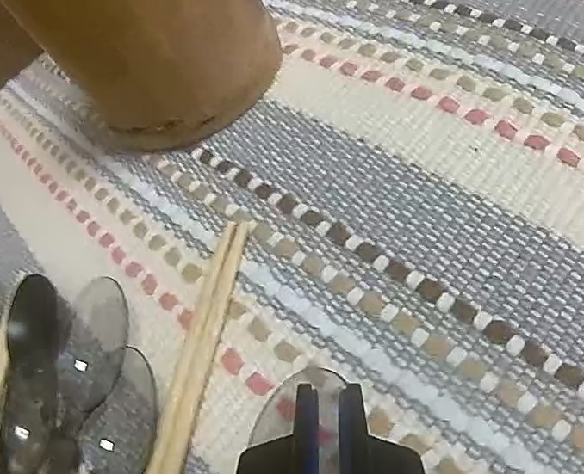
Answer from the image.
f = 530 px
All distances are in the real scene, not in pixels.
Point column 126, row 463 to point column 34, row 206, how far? ~0.159 metres
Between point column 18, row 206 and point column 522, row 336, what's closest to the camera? Point column 522, row 336, by the look of it.
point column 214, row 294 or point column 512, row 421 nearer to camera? That's point column 512, row 421.
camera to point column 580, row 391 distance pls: Depth: 0.130 metres.
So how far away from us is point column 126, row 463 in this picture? It's roughly 0.168 metres from the lens.
